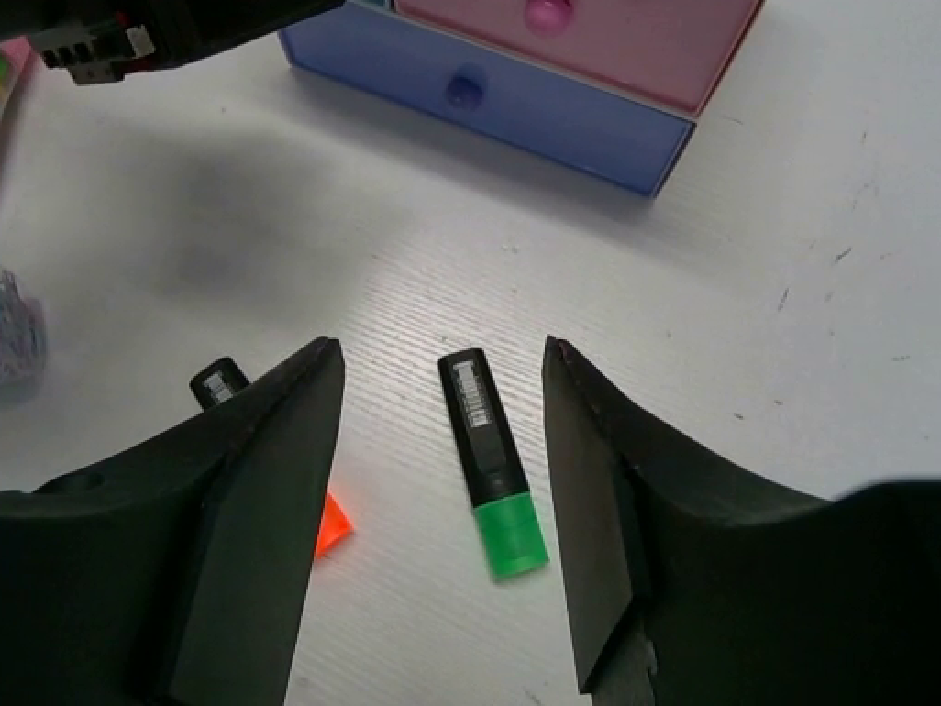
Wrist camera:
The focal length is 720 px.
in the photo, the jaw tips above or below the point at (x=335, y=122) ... Below.
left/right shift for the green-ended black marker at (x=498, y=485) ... Right 2 centimeters.
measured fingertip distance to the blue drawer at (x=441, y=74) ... 25 centimeters.
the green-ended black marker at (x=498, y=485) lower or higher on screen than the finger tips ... Lower.
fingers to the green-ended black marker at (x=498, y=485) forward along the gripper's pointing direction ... 5 centimeters.
